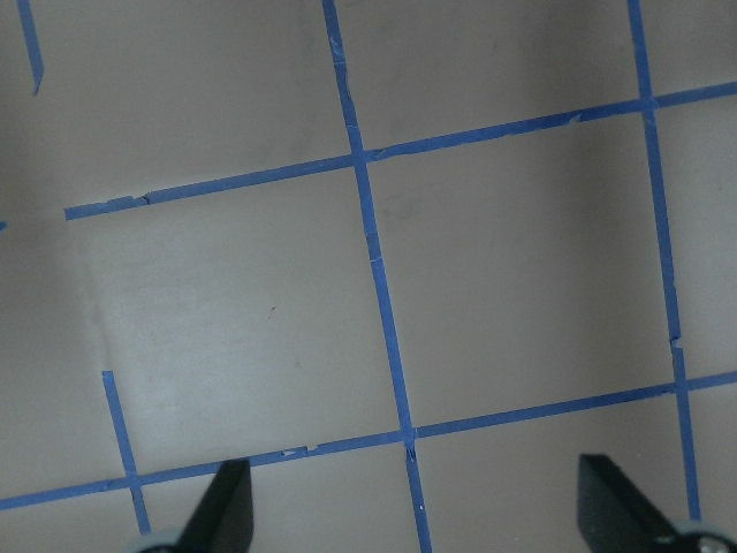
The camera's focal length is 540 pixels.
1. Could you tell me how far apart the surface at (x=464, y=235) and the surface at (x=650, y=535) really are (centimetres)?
35
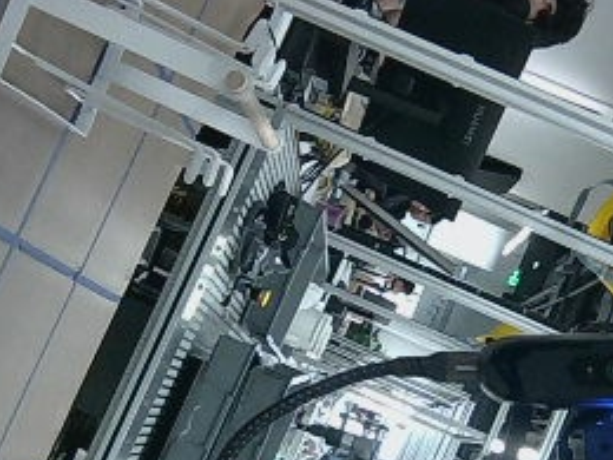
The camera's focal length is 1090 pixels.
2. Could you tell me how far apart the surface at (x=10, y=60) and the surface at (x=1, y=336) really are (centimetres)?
32
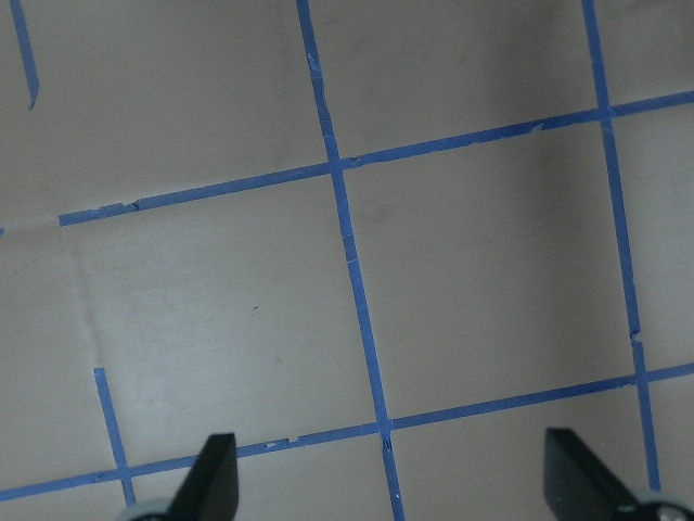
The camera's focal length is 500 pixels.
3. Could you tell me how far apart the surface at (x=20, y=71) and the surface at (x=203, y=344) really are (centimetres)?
29
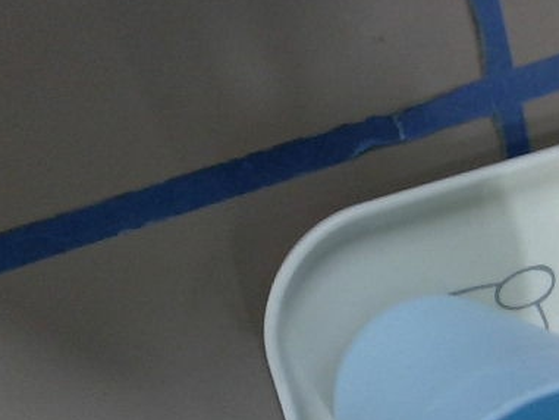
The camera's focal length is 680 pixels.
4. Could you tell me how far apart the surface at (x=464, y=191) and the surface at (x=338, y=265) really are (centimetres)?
4
